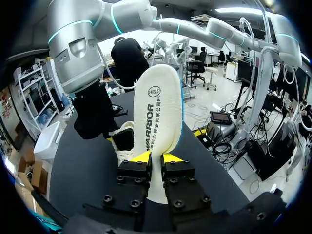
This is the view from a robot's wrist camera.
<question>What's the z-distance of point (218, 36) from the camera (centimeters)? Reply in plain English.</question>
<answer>Depth: 33.2cm.</answer>
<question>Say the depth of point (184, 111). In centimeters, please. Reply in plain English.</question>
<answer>It's roughly 175.9cm from the lens.</answer>
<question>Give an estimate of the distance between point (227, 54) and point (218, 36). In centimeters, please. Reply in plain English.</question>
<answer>Around 642.0cm.</answer>
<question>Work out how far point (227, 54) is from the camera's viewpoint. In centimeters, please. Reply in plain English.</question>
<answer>Roughly 431.5cm.</answer>
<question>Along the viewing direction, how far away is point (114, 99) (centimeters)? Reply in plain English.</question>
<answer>69.6cm.</answer>
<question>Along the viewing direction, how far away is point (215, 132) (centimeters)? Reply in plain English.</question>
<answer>It's 100.0cm away.</answer>
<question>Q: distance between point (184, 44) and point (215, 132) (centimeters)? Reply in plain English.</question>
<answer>Roughly 139.1cm in a straight line.</answer>
